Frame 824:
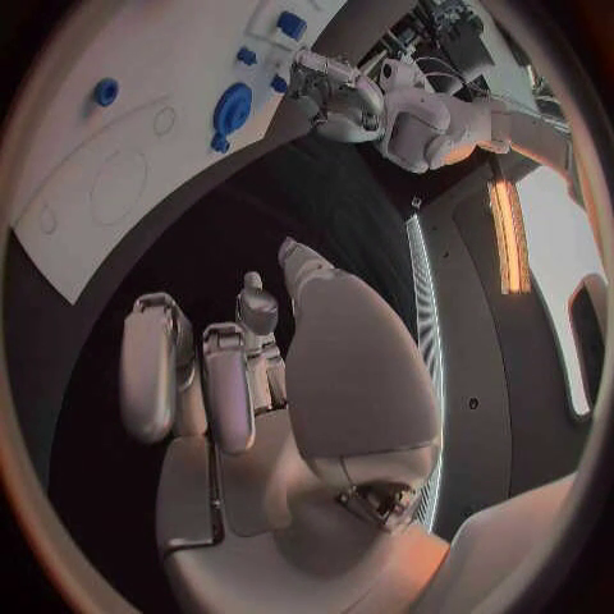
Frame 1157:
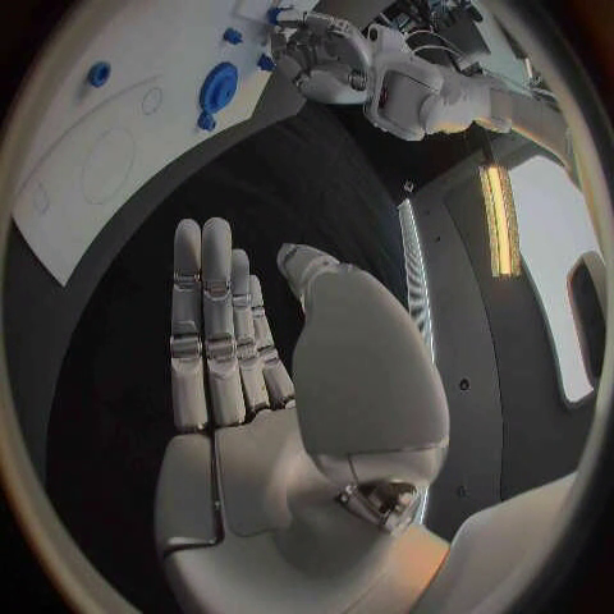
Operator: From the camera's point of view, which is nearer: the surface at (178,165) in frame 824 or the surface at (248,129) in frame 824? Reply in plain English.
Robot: Between the surface at (248,129) in frame 824 and the surface at (178,165) in frame 824, the nearer to the camera turns out to be the surface at (178,165) in frame 824.
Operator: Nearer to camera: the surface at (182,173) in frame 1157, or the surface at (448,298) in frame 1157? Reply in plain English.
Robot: In the depth comparison of the surface at (182,173) in frame 1157 and the surface at (448,298) in frame 1157, the closer one is the surface at (182,173) in frame 1157.
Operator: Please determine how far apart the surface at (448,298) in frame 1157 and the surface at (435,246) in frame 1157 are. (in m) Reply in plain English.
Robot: Between the surface at (448,298) in frame 1157 and the surface at (435,246) in frame 1157, the distance is 0.588 m.
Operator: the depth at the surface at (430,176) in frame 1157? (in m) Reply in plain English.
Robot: Looking through the camera, the surface at (430,176) in frame 1157 is about 1.854 m away.
